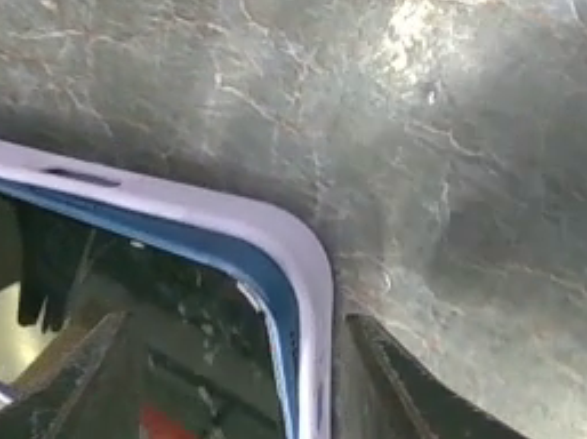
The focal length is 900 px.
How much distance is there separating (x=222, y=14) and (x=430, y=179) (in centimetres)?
4.5

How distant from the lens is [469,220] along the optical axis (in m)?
0.144

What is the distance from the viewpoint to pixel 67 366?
4.60 inches

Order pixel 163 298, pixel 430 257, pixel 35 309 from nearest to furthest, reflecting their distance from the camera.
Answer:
1. pixel 430 257
2. pixel 163 298
3. pixel 35 309

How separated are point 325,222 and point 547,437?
5.3 cm

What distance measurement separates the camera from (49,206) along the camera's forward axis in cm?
17.8

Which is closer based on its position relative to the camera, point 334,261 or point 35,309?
point 334,261

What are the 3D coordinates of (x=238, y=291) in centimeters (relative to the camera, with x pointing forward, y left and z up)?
(16.0, 1.0, -1.3)

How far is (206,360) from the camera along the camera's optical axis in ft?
0.576

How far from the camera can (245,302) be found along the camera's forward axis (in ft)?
0.526

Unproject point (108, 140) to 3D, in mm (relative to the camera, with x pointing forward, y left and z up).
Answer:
(183, 38, 16)

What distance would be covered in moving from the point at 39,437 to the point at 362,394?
4.6 centimetres

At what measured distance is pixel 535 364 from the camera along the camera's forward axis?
15.0 centimetres

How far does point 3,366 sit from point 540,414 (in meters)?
0.135

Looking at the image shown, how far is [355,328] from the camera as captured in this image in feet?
0.449

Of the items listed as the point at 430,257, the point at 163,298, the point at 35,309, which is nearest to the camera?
the point at 430,257

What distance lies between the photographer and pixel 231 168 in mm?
168

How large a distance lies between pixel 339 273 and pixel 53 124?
0.072m

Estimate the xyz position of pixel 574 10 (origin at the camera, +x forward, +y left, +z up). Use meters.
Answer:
(0.121, -0.037, 0.028)

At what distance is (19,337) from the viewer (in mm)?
211
